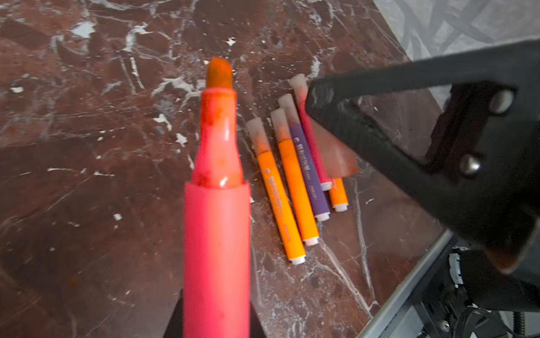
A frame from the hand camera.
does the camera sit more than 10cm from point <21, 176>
Yep.
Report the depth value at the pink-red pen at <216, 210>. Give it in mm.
Approximately 56mm.
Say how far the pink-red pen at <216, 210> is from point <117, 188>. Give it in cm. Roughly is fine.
Approximately 17cm.
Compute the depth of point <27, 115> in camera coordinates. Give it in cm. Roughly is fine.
Approximately 17cm.
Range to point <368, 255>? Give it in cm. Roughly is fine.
Approximately 33cm.
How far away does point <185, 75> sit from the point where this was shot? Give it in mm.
Approximately 266mm.
